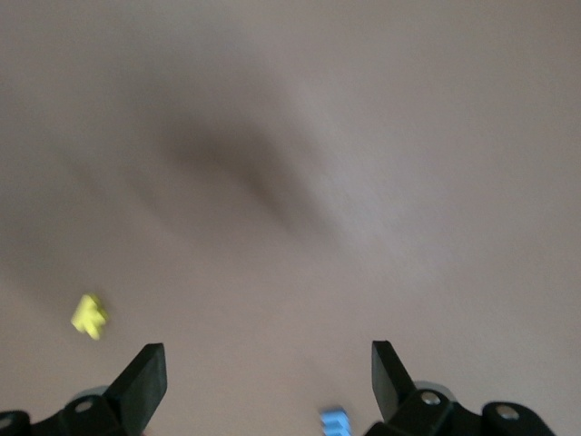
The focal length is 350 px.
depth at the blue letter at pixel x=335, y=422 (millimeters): 335
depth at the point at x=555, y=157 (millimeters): 290
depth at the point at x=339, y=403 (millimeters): 335
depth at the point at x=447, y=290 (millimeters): 313
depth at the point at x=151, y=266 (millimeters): 307
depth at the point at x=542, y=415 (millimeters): 338
